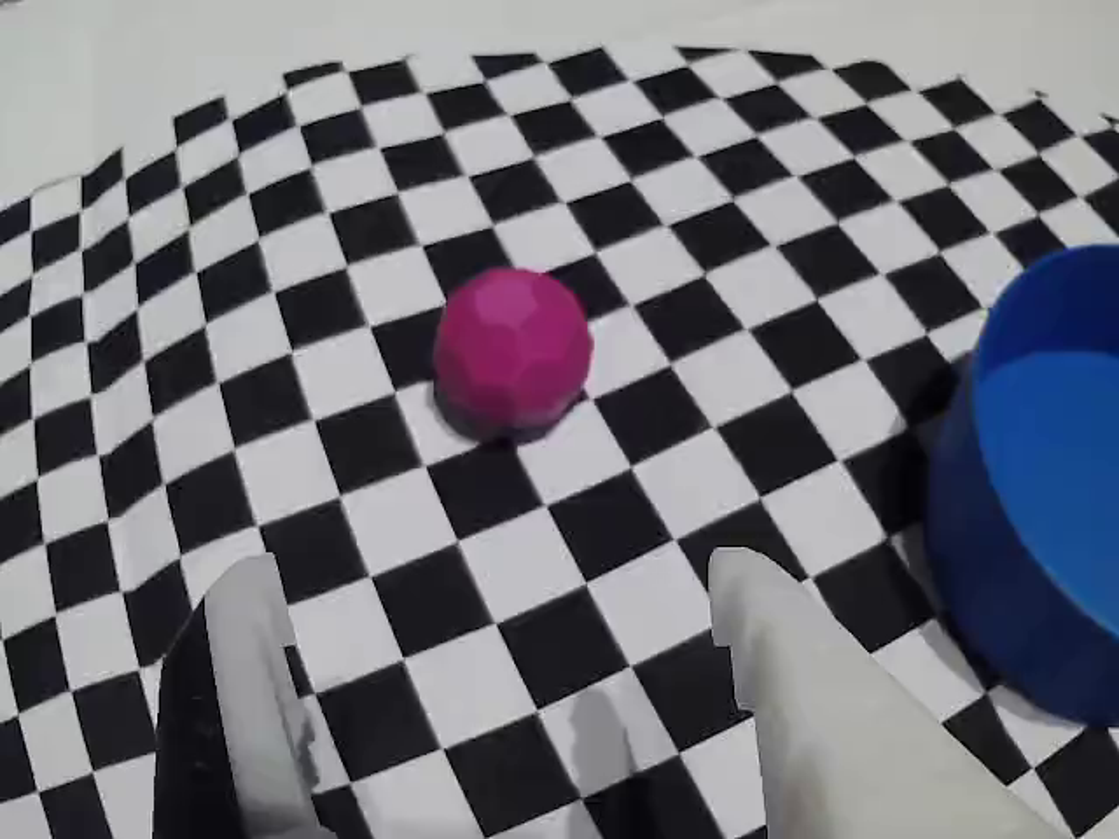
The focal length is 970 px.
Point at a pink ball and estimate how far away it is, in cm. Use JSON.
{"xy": [514, 336], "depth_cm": 18.8}
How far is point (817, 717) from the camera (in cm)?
8.0
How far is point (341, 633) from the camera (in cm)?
18.3
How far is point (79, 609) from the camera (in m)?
0.184
